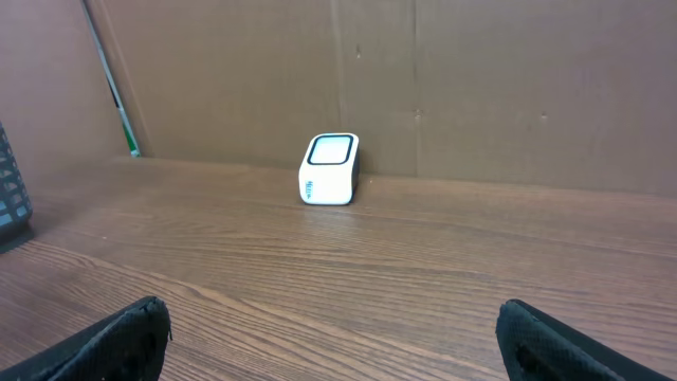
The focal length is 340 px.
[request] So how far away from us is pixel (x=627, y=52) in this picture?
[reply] about 44.0 cm
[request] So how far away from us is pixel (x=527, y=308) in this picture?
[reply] about 8.3 cm
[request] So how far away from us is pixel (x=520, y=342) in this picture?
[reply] about 8.3 cm
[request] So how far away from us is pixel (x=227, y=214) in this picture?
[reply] about 58.1 cm
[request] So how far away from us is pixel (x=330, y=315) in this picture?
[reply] about 34.7 cm
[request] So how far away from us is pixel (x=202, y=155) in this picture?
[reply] about 89.4 cm
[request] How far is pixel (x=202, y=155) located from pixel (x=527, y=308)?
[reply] about 90.9 cm
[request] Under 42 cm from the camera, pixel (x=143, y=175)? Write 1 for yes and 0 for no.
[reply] 0
